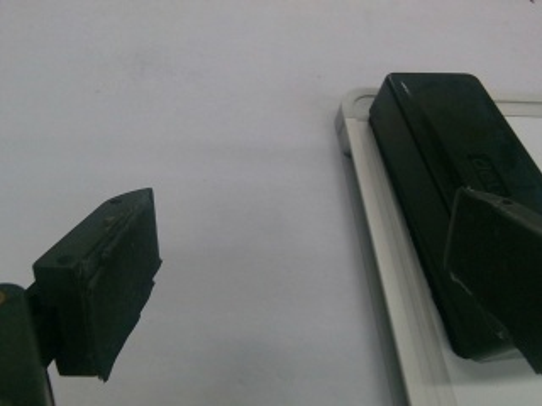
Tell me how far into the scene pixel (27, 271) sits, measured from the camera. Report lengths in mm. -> 142mm
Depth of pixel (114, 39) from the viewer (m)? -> 0.223m
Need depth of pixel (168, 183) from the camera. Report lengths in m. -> 0.171m
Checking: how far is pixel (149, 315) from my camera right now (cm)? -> 13.8cm
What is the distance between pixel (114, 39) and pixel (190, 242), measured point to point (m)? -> 0.149m
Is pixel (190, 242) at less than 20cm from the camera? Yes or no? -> yes
